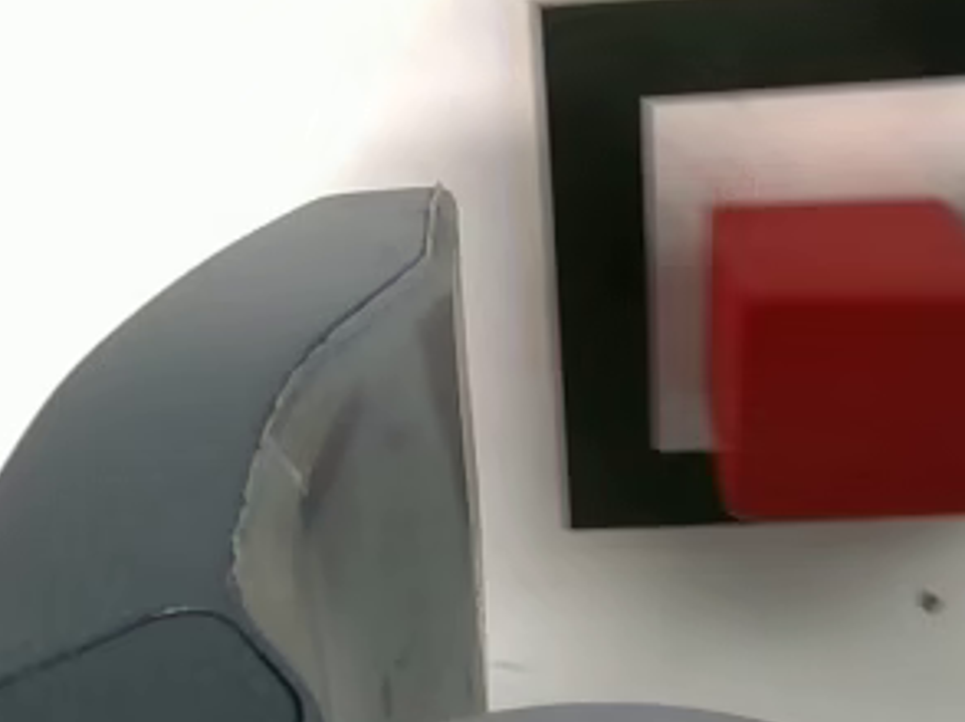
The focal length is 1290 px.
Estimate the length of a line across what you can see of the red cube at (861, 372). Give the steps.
True size ~ 5.2 cm
Endpoints: (861, 205), (861, 516)
Size in the image = 516 - 205 = 311 px
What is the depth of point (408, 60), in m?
0.218
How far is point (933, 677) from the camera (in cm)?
27.0
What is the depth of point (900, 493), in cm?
20.3
